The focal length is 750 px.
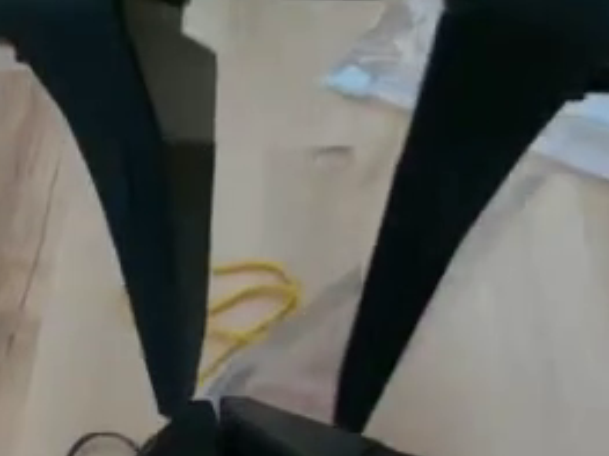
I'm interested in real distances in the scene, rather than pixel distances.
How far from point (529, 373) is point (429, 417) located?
40 mm

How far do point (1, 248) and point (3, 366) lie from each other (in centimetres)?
6.5

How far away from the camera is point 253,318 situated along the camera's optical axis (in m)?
0.308

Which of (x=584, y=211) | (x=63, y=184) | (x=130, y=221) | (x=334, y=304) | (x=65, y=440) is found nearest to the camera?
(x=130, y=221)

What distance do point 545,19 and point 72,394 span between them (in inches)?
9.51

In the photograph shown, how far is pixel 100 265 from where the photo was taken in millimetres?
328

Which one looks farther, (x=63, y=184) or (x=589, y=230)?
(x=63, y=184)

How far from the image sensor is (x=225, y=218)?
0.341m

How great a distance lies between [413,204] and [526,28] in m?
0.028

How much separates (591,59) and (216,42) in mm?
331

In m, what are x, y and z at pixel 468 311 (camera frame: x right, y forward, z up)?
(0.061, 0.307, -0.033)

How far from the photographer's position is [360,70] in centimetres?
39.2

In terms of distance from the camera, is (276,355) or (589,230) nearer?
(276,355)

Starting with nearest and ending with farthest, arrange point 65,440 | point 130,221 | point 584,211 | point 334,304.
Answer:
1. point 130,221
2. point 65,440
3. point 334,304
4. point 584,211

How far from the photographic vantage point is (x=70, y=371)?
29.6 centimetres

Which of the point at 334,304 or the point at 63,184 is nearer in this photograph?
the point at 334,304

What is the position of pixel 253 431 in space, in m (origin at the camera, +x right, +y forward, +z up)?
(-0.006, 0.086, -0.024)

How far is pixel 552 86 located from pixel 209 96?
0.072m

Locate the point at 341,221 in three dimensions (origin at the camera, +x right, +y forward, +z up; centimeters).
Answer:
(1.4, 33.7, 0.2)

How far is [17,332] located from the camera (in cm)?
30.8

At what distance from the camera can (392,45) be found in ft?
1.316

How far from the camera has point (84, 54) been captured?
112 millimetres

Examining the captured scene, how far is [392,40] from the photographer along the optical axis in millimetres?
403
